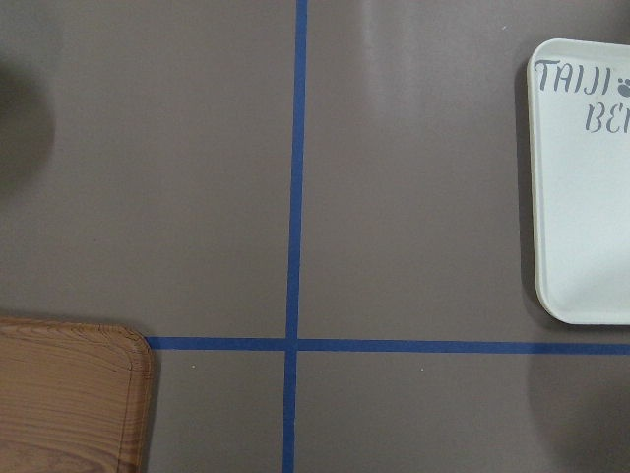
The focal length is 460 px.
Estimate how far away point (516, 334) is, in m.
0.41
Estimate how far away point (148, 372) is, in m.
0.36
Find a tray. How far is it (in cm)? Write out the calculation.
Pixel: (578, 79)
Endpoints: (578, 41), (578, 323)
Apparent size = 323 - 41 = 282 px
True size: about 26.8 cm
Distance from the camera = focal length * true size / apparent size = 460 * 26.8 / 282 = 43.7 cm
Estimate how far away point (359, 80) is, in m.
0.42
